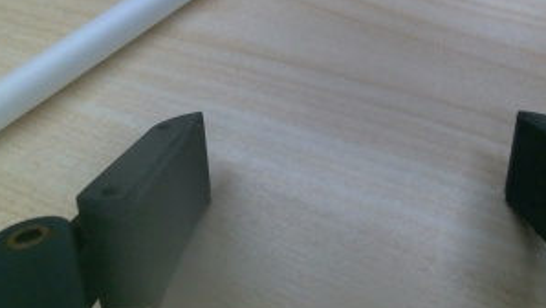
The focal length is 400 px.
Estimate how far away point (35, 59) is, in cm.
11.8
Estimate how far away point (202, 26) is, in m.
0.133
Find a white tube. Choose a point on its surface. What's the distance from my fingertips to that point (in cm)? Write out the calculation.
Where the fingertips would meet: at (353, 134), depth ≈ 11.2 cm
White tube: at (118, 24), depth ≈ 12.6 cm
Forward = object depth − fingertip depth = 12.6 − 11.2 = 1.4 cm
Right of the fingertips ≈ -7.3 cm
Down from the fingertips ≈ -3.4 cm
Straight-line distance = √(forward² + right² + down²) = √(1.4² + (-7.3)² + (-3.4)²) = 8.2 cm
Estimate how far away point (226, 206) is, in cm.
10.4
